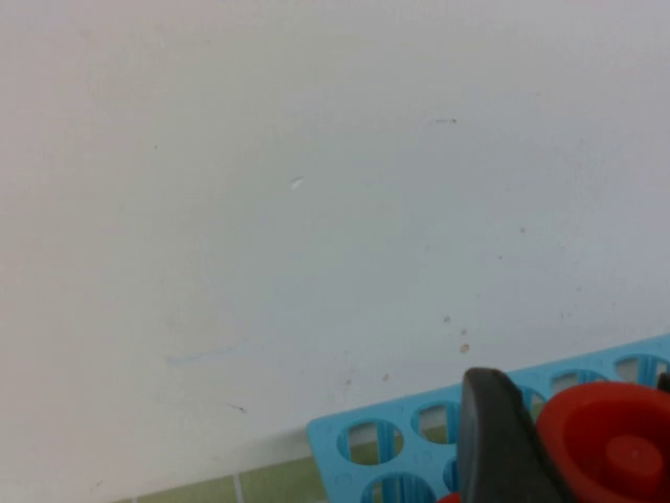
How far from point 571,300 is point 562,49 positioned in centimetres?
13.1

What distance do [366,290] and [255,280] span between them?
0.055m

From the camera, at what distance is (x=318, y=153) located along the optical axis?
0.275 metres

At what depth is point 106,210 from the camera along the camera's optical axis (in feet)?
0.885

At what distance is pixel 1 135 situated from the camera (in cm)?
24.9

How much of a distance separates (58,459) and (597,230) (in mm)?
297

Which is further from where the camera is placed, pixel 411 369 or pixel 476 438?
pixel 411 369

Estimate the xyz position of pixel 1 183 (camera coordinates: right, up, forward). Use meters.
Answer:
(-0.135, 0.030, 0.257)

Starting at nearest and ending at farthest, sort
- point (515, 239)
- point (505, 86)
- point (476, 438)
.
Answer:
point (476, 438)
point (505, 86)
point (515, 239)

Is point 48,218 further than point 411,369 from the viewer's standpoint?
No

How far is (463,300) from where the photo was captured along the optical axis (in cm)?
32.5

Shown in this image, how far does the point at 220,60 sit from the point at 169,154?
0.044m

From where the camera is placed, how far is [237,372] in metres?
0.319

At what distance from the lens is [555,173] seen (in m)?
0.302

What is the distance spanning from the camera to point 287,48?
0.834 feet

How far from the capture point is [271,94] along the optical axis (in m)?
0.260

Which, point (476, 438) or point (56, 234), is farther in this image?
point (56, 234)

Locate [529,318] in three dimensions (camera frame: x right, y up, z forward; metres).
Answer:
(0.102, -0.031, 0.339)

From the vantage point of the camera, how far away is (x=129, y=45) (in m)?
0.244

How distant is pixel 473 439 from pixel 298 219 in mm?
205

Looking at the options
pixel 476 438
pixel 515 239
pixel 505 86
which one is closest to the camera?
pixel 476 438

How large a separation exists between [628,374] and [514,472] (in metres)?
0.262

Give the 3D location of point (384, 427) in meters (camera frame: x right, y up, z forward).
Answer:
(0.022, -0.077, 0.293)
